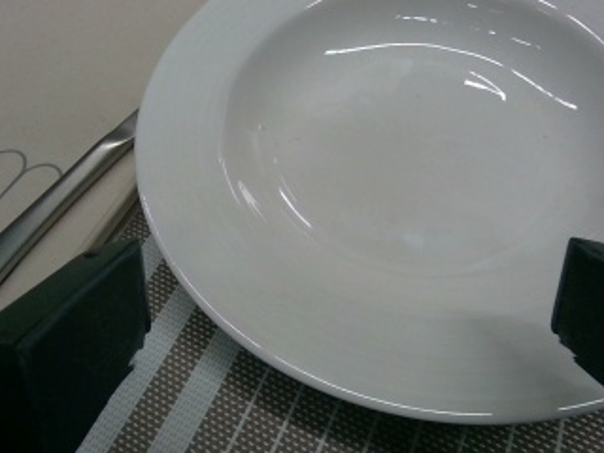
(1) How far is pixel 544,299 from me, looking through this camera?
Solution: About 124 mm.
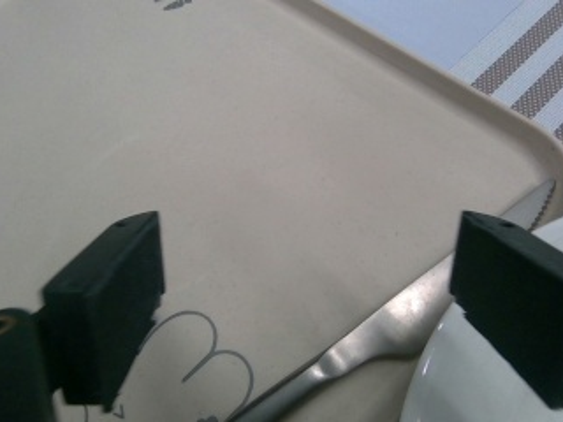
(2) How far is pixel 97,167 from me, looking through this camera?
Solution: About 198 mm.
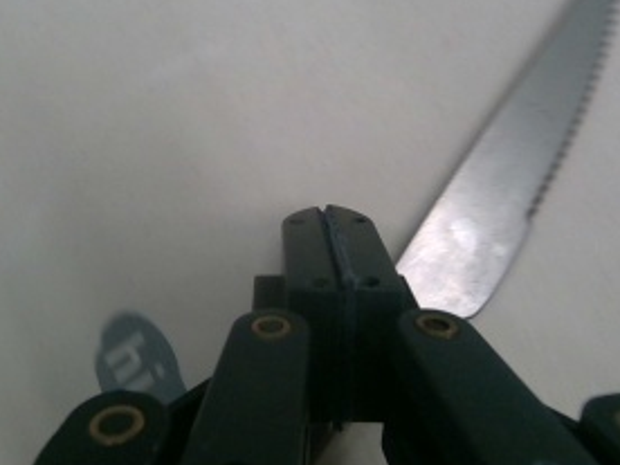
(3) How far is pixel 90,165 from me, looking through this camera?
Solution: About 118 mm.
